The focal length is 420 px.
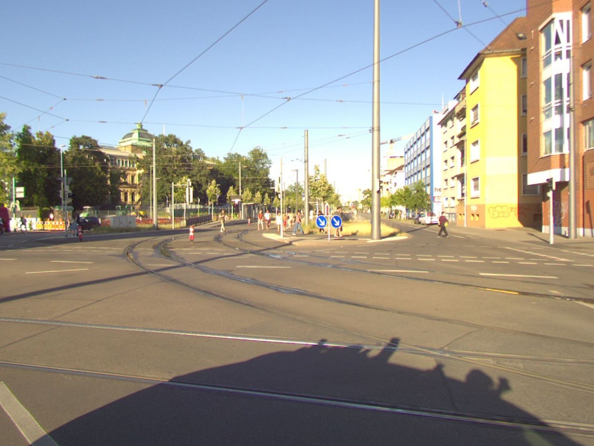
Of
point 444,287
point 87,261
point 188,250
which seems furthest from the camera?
point 188,250

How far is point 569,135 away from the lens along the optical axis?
1070 inches

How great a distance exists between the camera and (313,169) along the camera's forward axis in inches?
1749

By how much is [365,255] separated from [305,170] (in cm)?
2217

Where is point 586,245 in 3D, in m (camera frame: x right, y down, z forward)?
(12.90, 0.95, 20.43)

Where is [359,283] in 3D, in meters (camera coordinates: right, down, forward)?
(1.24, 1.19, 8.77)

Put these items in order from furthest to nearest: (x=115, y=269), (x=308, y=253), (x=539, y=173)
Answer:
(x=539, y=173)
(x=308, y=253)
(x=115, y=269)

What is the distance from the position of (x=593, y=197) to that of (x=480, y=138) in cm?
1563

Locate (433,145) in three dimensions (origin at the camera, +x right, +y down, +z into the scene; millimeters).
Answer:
(23483, -13044, 75579)

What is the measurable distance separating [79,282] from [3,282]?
5.97 feet

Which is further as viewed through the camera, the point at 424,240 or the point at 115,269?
the point at 424,240

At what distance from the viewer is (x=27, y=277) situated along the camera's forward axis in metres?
9.73

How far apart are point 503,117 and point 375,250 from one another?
27.8m

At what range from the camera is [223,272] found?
34.7 ft

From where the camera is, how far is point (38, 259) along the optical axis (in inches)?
537

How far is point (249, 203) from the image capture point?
76.2m

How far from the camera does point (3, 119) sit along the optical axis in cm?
6795

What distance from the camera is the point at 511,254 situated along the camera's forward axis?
15.9 meters

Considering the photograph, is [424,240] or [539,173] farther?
[539,173]

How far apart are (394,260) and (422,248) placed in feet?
17.2

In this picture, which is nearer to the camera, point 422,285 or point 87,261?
point 422,285

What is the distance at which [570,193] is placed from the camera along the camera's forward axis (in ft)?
90.6

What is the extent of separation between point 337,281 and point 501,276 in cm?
373
